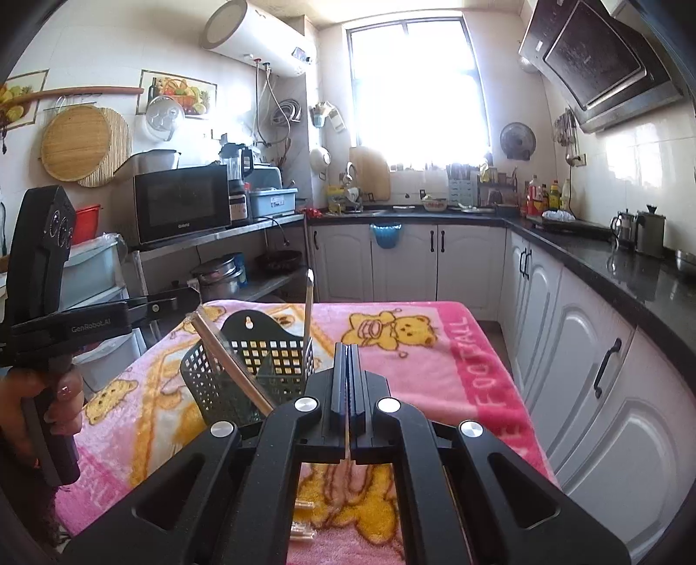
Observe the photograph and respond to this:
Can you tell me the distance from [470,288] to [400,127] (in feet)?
4.66

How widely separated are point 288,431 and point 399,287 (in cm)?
162.0

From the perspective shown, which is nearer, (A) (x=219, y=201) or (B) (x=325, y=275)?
(A) (x=219, y=201)

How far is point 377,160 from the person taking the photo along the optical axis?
1.96m

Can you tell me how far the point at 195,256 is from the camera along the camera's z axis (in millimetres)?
1337

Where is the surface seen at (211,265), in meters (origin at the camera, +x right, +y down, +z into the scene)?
(-0.634, -0.099, 1.154)

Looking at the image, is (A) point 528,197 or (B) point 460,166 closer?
(A) point 528,197

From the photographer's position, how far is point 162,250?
794 millimetres

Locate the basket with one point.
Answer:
(279,370)

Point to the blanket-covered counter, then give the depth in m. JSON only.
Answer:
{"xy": [435, 374], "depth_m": 0.423}

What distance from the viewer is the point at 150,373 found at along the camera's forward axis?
1.454 feet

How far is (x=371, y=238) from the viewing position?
1606mm

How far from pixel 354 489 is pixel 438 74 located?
8.337 ft

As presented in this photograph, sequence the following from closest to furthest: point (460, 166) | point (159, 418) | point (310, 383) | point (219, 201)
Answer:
point (310, 383) → point (159, 418) → point (219, 201) → point (460, 166)

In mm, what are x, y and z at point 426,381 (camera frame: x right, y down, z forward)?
(134, 158, 408)

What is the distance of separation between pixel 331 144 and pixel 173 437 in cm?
225.3

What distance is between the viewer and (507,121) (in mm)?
1442

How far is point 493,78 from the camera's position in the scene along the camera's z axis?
4.478 feet

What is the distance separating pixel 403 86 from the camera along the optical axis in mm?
1758
